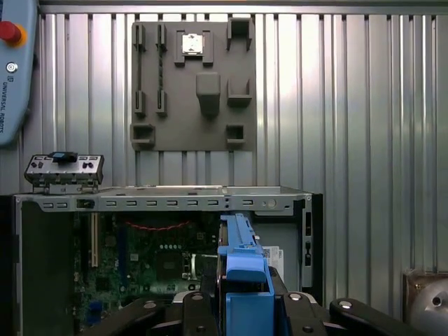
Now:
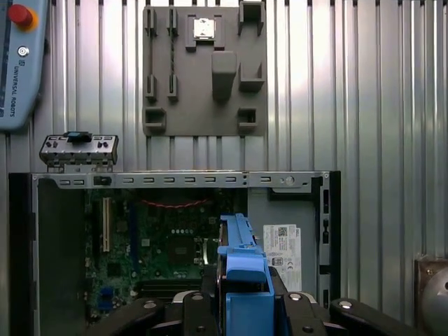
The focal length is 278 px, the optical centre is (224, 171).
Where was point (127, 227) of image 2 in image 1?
[115, 242]
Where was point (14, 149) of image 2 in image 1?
[3, 164]
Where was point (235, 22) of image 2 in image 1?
[224, 37]
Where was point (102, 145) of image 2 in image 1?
[87, 165]
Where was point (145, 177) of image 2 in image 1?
[128, 200]
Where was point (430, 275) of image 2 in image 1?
[418, 289]
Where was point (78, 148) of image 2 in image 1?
[63, 169]
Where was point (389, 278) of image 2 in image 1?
[378, 292]
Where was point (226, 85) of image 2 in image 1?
[213, 103]
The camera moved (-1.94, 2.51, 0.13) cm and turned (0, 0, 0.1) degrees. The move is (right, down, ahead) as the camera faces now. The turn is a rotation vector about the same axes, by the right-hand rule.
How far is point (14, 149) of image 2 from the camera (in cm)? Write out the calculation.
In image 1: (3, 164)
Lens distortion: small
Corrected for the turn = (3, 164) rotated by (0, 0, -0.1) degrees = (3, 164)
Shift in y = 164 - 149 = 15 px
Pixels from centre = 164 - 171 = -7 px
Depth = (focal length * move down - pixels from centre * move ahead) / shift = (278 * 2.51 - (-7) * 0.13) / 15 = (697.78 - (-0.91)) / 15 = 698.69 / 15 = 46.6 cm
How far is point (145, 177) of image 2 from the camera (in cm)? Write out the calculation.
In image 1: (128, 200)
Lens distortion: small
Corrected for the turn = (128, 200) rotated by (0, 0, -0.1) degrees = (128, 200)
Shift in y = 200 - 177 = 23 px
Pixels from centre = 200 - 171 = 29 px
Depth = (focal length * move down - pixels from centre * move ahead) / shift = (278 * 2.51 - 29 * 0.13) / 23 = (697.78 - 3.77) / 23 = 694.01 / 23 = 30.2 cm
